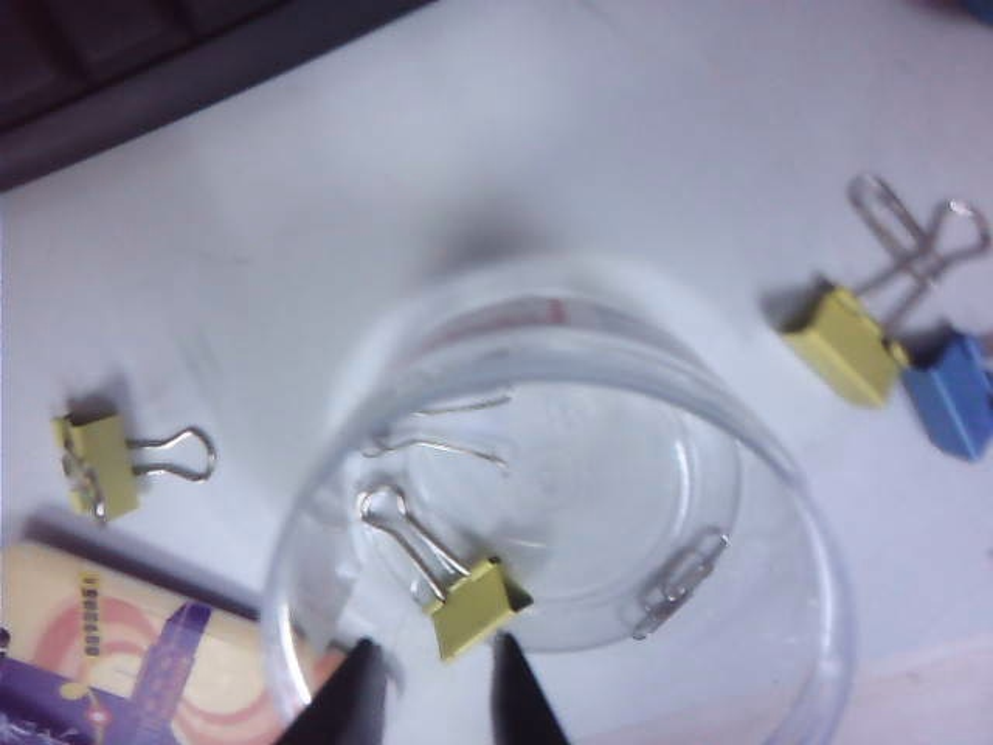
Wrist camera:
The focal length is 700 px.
The gripper needs to line up with the blue clip near 950,391; what side-to-side move does that take?
A: right: 10.7 centimeters
B: left: 10.7 centimeters
A: right: 10.7 centimeters
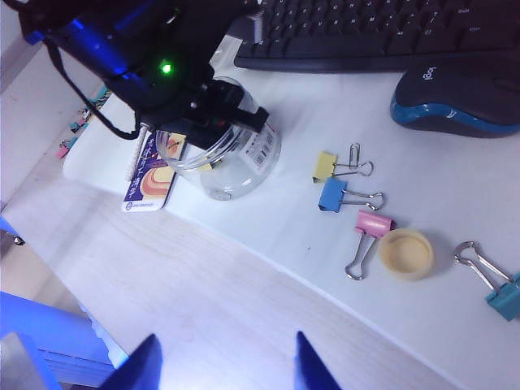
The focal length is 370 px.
The gripper needs to line up with the mouse near 466,97; what side-to-side move does that take?
A: left: 14.0 centimeters
B: right: 14.0 centimeters
B: right: 14.0 centimeters
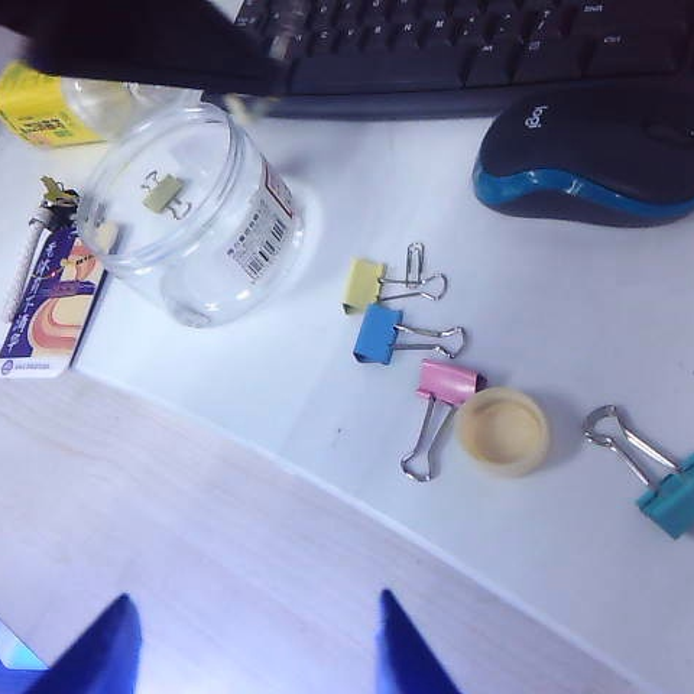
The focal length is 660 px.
The gripper needs to line up with the pink clip near 448,383; what side-to-side move does that take?
A: left: 5.6 centimeters
B: right: 5.6 centimeters
B: right: 5.6 centimeters
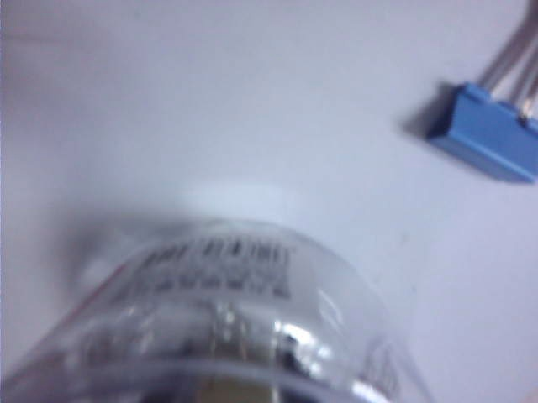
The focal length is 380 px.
The gripper needs to line up with the blue clip near 482,130; what side-to-side move does that take?
A: left: 5.9 centimeters
B: right: 5.9 centimeters
B: right: 5.9 centimeters
